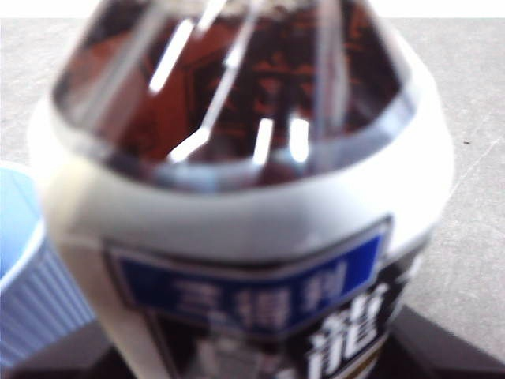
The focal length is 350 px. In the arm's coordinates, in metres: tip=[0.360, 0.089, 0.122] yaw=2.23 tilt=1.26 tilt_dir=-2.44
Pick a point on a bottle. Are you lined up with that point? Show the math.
Bottle: pixel (253, 197)
Going straight down, the gripper lands at: (261, 273)
Error right in the picture: about 0.001 m
Error up in the picture: about 0.008 m
Picture right, in the arm's axes = (cos(yaw), sin(yaw)) = (cos(2.23), sin(2.23)) = (-0.612, 0.790)
Picture up, in the arm's axes = (-sin(yaw), cos(yaw)) = (-0.790, -0.612)
Move = error right * picture right + error up * picture up = 0.001 * (-0.612, 0.790) + 0.008 * (-0.790, -0.612) = (-0.007, -0.004) m
Goal = tip + move = (0.360, 0.089) + (-0.007, -0.004) = (0.353, 0.085) m
Distance to move = sqrt((-0.007)^2 + (-0.004)^2) = 0.008 m
Lined up (within 0.02 m)? 0.008 < 0.02, so yes
